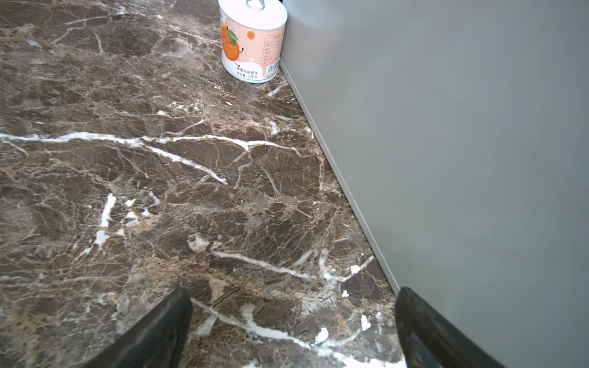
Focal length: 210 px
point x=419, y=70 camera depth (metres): 0.125
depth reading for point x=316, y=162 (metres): 0.232
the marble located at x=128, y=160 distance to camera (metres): 0.184
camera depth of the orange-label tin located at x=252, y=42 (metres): 0.225
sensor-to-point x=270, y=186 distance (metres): 0.205
